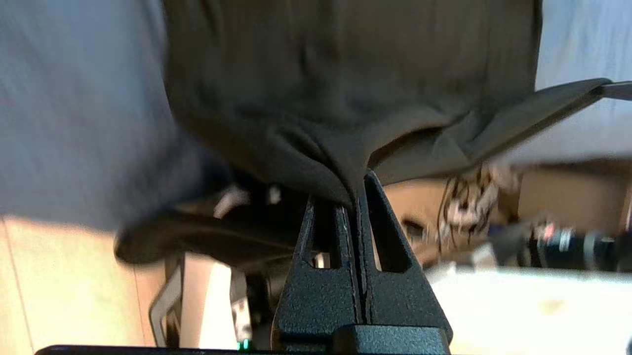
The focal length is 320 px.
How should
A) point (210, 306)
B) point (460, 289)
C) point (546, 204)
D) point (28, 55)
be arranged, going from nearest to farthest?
point (28, 55) < point (460, 289) < point (210, 306) < point (546, 204)

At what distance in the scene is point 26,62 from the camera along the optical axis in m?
0.16

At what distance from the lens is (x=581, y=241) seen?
50.1 centimetres

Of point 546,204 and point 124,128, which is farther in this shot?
point 546,204

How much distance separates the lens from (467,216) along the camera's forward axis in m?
1.24

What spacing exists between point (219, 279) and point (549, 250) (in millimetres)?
563

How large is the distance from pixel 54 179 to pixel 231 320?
504 millimetres

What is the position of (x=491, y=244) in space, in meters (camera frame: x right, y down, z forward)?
(0.271, 0.097, 0.494)

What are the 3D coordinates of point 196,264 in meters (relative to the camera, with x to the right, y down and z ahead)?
(-0.212, 0.145, 0.568)

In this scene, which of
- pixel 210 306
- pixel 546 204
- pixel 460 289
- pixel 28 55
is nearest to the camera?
pixel 28 55

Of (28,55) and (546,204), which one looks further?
(546,204)

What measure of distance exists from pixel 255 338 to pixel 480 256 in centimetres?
50.0

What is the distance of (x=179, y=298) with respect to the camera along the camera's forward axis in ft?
1.89

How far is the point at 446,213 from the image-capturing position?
1206 mm

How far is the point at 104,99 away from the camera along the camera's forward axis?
0.598ft

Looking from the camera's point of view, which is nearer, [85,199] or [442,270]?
[85,199]

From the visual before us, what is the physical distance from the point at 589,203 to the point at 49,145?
4.858ft

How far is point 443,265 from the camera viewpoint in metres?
0.45

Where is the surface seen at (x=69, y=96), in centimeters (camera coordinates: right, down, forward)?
(-13.5, -4.7, 17.4)

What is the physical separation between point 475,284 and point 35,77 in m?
0.42

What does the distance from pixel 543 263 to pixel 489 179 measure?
88.1 centimetres

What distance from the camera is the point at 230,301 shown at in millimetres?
623

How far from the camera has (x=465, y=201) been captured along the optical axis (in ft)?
4.00
